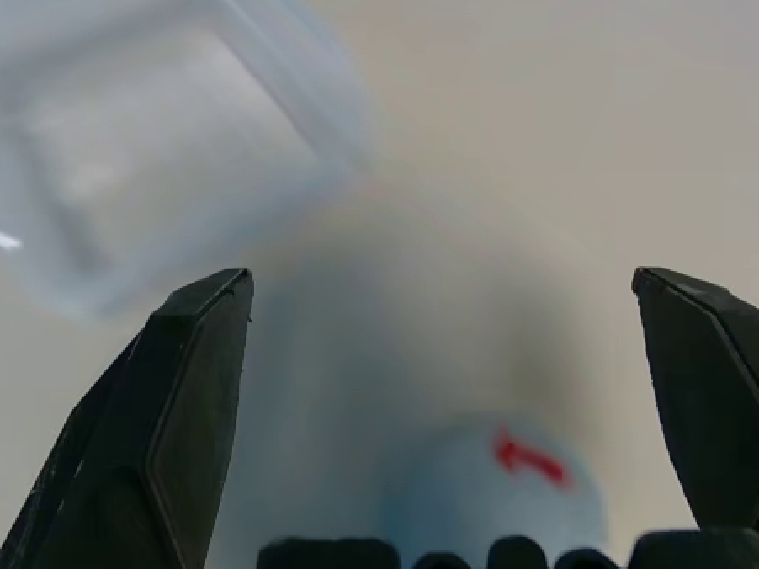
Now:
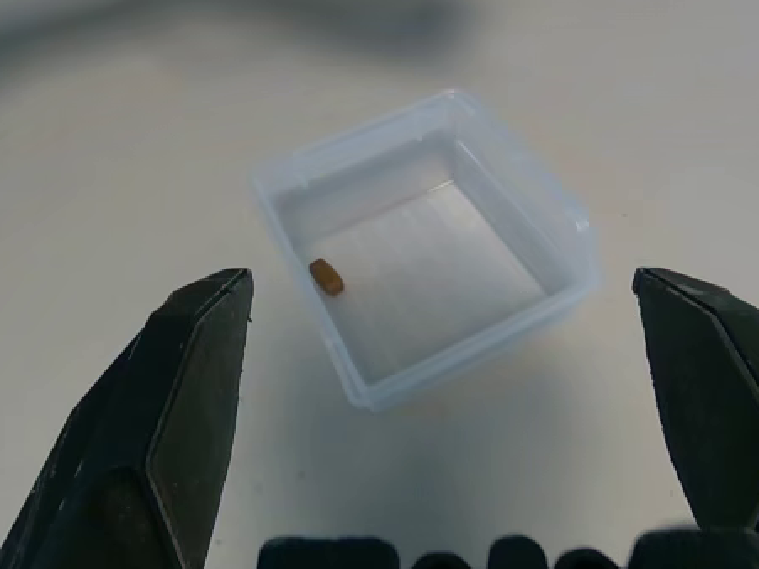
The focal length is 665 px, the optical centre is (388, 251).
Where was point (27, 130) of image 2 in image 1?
out of view
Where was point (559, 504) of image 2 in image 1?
[360, 366]
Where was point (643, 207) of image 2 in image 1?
[461, 30]
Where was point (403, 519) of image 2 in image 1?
hidden
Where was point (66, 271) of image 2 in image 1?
out of view
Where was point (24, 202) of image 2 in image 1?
out of view
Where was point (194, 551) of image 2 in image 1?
on the gripper
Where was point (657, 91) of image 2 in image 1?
out of view
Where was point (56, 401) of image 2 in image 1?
out of view
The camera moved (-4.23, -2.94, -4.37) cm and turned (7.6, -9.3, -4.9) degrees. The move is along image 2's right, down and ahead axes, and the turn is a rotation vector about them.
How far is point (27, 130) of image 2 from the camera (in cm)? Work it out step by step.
Same point in image 1: out of view, so can't triangulate
Depth ≈ 41.3 cm
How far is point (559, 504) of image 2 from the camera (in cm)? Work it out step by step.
Same point in image 1: (360, 366)
Lens distortion: small
With the camera's turn undone = (360, 366) rotated by (-7.6, 9.3, 4.9) degrees = (455, 462)
Parallax in x = 455 - 559 = -104 px
Pixels from centre = 455 - 388 = 67 px
Depth = (focal length * move right - pixels from centre * move ahead) / parallax = (665 * (-4.23) - 67 * (-4.37)) / (-104) = (-2812.95 - (-292.79)) / (-104) = -2520.16 / (-104) = 24.2 cm
